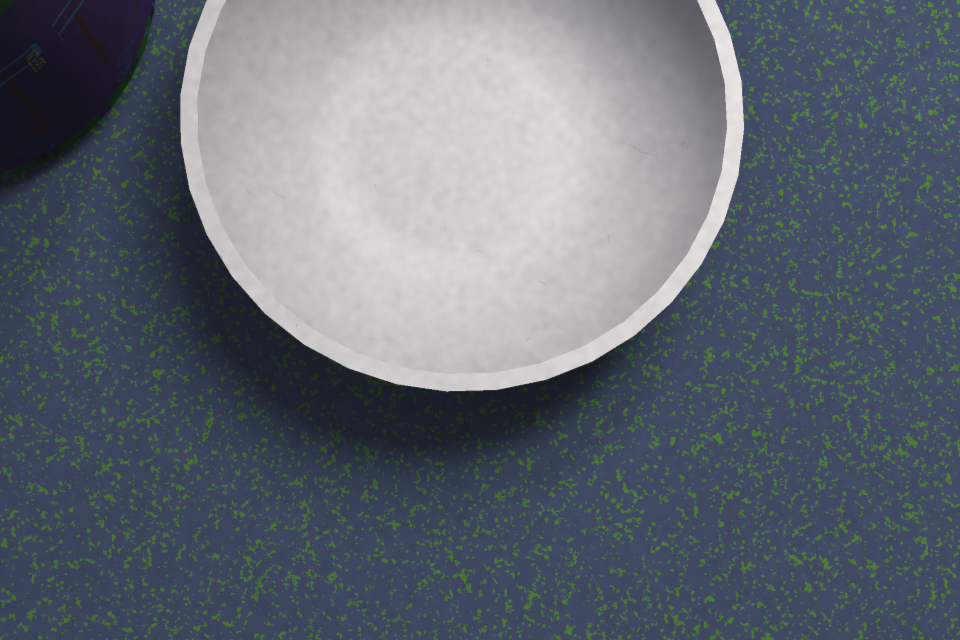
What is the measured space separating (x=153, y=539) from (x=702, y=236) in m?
0.116

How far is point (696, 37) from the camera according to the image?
0.299 meters

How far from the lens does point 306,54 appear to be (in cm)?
31.3

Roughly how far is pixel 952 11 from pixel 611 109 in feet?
0.237

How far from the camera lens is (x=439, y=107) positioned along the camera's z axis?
0.318 m

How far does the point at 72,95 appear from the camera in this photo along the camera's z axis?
0.295 meters

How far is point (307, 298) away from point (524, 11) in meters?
0.072

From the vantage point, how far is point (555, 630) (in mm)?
307

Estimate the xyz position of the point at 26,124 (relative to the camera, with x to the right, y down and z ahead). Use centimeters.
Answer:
(-8.0, -3.4, 29.1)

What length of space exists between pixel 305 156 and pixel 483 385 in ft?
0.201

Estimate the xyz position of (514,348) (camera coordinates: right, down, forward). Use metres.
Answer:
(0.006, 0.005, 0.295)

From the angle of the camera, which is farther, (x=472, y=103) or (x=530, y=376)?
(x=472, y=103)

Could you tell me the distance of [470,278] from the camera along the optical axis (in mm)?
313

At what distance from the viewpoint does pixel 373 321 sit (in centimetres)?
30.0

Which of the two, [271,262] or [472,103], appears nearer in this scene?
[271,262]

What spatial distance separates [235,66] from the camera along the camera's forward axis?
0.989 feet

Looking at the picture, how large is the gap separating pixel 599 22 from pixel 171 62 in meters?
0.083

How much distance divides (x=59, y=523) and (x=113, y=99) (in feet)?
0.263

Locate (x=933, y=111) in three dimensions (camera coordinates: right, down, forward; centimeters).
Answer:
(8.9, -4.1, 32.4)

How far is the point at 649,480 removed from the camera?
1.021 ft
